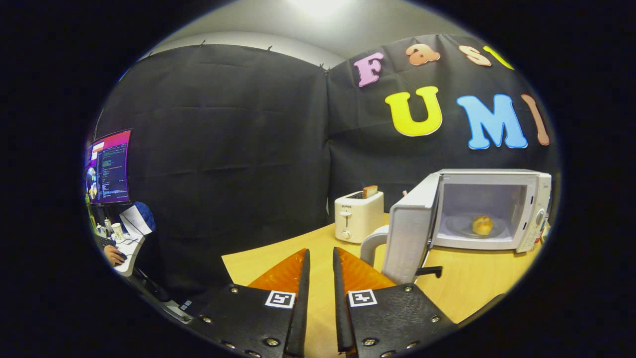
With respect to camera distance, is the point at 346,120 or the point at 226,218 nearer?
the point at 226,218

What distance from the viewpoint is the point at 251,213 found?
0.77 meters

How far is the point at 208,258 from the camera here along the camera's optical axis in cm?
61.5

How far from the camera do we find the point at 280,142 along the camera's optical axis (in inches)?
33.89

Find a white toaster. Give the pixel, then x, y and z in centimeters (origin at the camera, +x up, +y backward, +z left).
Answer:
(357, 216), at (-10.4, -46.3, -10.4)

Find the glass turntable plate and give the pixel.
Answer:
(459, 226)

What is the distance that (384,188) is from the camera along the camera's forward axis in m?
0.81

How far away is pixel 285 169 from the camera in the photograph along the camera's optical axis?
0.88 metres

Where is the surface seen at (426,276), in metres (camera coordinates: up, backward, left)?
(-0.236, -0.256, -0.236)

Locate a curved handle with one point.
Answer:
[370,246]

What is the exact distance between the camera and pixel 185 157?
56.5 cm

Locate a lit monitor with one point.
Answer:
(109, 166)

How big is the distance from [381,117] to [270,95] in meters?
0.67

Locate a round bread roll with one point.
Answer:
(482, 224)

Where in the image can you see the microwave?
[497,209]

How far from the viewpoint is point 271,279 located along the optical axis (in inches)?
3.44

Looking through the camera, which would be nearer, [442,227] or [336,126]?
[442,227]

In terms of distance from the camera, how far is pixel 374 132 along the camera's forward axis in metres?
0.81

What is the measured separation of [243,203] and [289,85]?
0.90m

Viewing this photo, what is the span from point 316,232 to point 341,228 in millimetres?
151

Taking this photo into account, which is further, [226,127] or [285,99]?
[285,99]

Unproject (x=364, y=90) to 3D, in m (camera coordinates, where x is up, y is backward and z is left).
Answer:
(0.688, -0.836, -0.263)

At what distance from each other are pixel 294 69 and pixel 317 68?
10.32 inches
